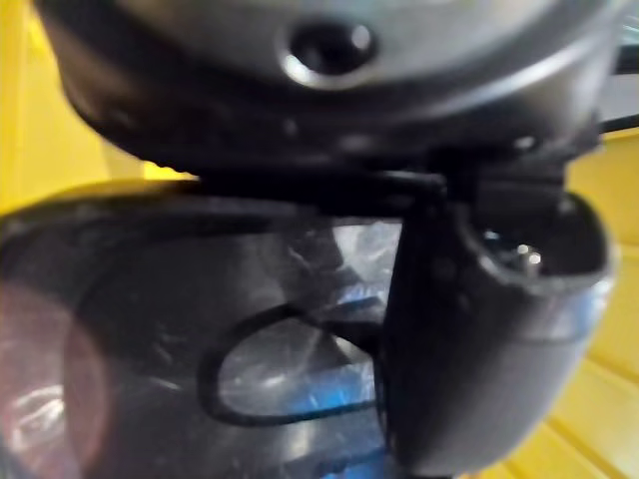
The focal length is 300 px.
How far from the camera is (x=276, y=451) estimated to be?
0.10m

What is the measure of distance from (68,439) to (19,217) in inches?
2.58

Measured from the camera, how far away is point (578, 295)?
1.74 inches

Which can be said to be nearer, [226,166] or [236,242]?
[226,166]

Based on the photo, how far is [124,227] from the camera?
0.230ft

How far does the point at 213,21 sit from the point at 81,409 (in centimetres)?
10.4

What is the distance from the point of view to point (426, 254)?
5.4 centimetres

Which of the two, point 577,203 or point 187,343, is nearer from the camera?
point 577,203

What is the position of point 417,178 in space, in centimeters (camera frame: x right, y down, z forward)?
(1.8, -1.6, 6.2)

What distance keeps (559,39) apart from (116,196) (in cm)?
8.6

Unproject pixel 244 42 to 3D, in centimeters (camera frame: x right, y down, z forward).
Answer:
(-1.3, -3.1, 4.3)

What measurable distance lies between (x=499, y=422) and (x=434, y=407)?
0.039 feet

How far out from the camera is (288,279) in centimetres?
9.0

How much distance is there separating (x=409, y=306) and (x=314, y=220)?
3.5 centimetres

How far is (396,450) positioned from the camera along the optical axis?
0.234 feet

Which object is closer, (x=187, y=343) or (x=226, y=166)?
(x=226, y=166)

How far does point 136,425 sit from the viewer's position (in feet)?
0.30

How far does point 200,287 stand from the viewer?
0.08 m

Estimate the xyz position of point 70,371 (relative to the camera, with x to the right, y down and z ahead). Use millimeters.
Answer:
(-71, 31, 80)

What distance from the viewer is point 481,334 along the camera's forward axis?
0.05 m

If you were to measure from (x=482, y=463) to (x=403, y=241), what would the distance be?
51 millimetres
